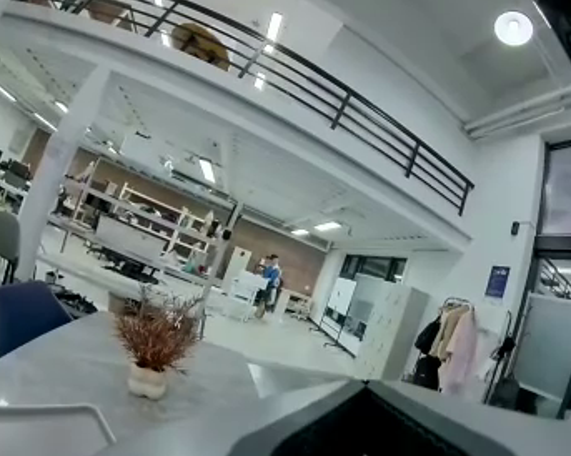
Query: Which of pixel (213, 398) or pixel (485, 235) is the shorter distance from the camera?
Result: Pixel (213, 398) is closer.
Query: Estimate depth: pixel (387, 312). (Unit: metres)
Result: Roughly 4.02 m.
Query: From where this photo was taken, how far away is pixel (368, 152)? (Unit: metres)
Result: Roughly 3.08 m from the viewpoint.
